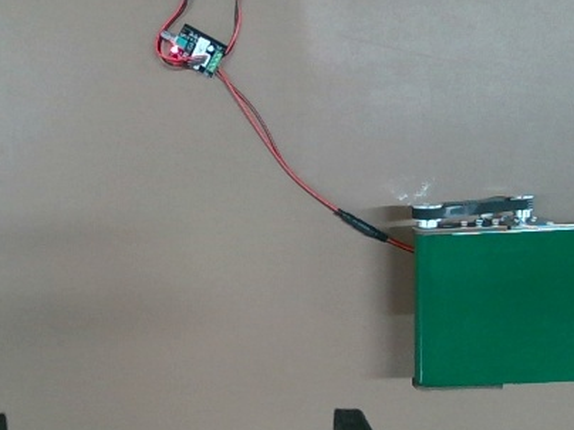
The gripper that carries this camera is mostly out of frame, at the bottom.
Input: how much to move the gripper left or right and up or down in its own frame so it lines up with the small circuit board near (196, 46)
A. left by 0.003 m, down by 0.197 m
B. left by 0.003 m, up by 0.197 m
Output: B
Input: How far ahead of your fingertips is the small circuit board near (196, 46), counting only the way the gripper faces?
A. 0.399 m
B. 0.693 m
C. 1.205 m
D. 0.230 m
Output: A
